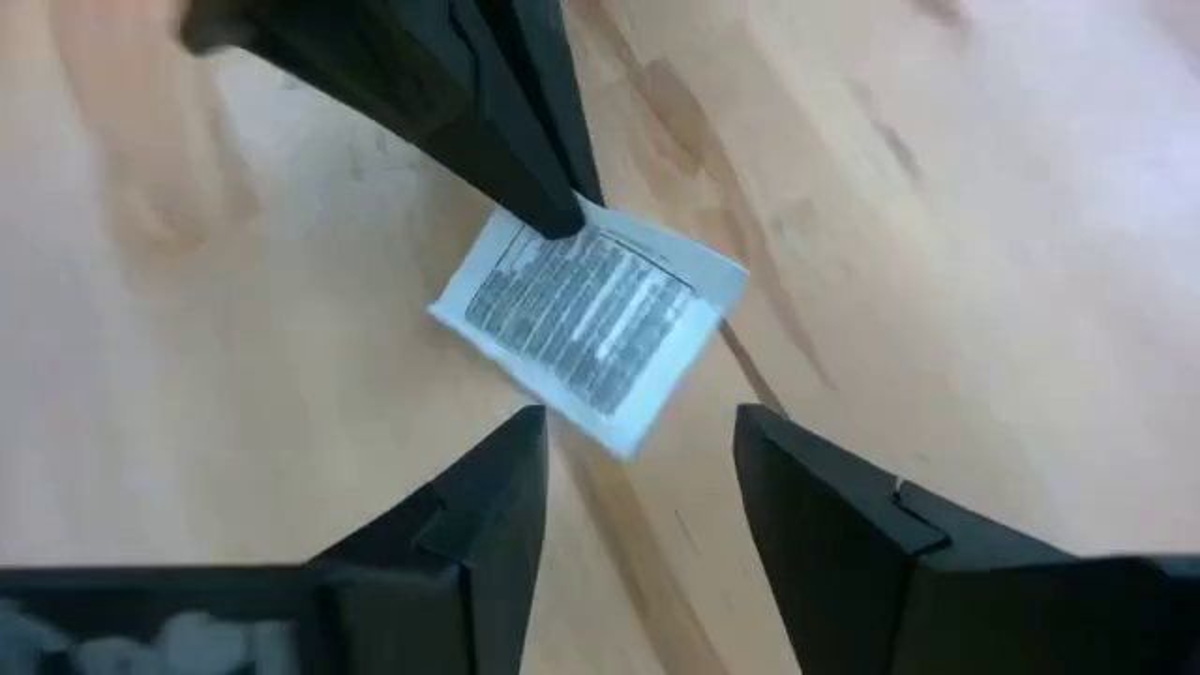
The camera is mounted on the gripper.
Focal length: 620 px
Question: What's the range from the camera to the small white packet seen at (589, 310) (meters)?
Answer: 0.138 m

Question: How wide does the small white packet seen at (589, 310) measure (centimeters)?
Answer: 5.8 cm

